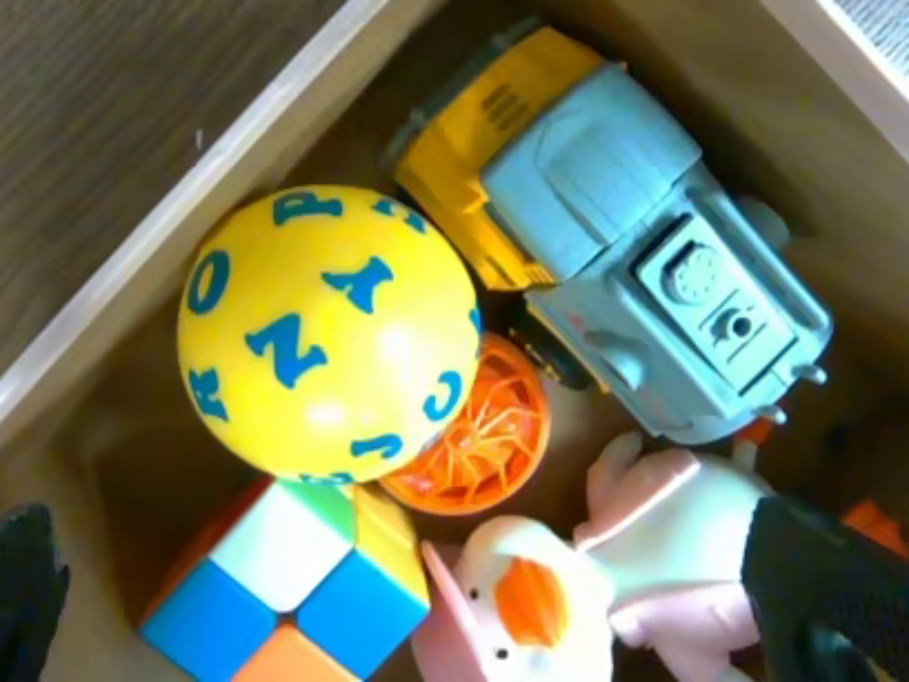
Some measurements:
Prompt: Tell me whether the yellow ball at [327, 318] sits left of the fingers.
Response: yes

Prompt: How far is the colourful cube at [312, 547] from the tool's pointing line, up or down, in the wrist camera image in m?
Response: Shift 0.056m down to line up.

Prompt: How far must the arm move sideways so the gripper is aligned with the orange disc at [476, 467] in m?
Response: 0.018m right, approximately.

Prompt: Along the gripper's own up/down axis, how far is the yellow ball at [327, 318] from the gripper's pointing line in m?
Response: Estimate: 0.009m up.

